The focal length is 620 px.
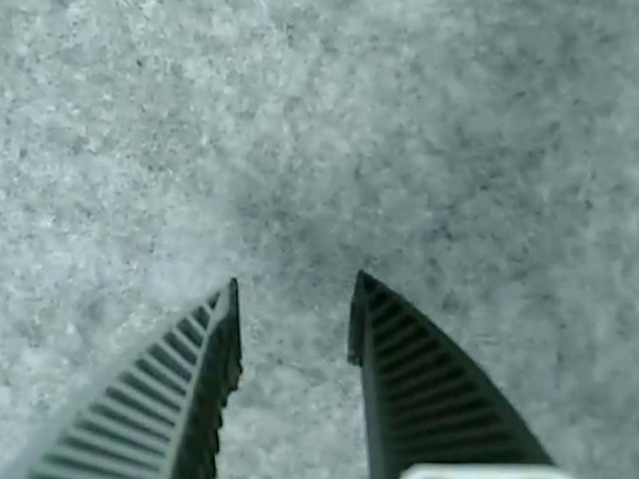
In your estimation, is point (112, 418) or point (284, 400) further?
point (284, 400)

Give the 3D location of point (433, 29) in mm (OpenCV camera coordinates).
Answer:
(24, -45, 132)

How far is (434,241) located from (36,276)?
0.303 feet

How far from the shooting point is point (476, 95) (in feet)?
0.44

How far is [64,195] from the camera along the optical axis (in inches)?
5.49

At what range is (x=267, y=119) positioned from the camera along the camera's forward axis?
0.14 meters

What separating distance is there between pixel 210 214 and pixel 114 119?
0.03 m

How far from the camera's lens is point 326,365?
141 mm

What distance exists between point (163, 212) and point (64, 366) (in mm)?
45

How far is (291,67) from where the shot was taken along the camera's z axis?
0.436 ft

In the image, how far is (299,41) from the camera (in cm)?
13.1

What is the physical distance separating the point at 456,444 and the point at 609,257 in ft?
0.26

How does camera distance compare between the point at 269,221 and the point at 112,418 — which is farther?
the point at 269,221

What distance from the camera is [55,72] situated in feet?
0.44

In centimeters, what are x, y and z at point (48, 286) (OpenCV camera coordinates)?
(-6.4, 1.1, 14.3)

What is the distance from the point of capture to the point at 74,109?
0.14 meters

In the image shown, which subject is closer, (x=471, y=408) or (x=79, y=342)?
(x=471, y=408)

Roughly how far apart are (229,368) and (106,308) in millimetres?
45

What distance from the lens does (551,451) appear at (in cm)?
15.7

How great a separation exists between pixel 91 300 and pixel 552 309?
0.11m

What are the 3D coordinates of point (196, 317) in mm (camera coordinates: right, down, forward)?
(-22, 14, 112)
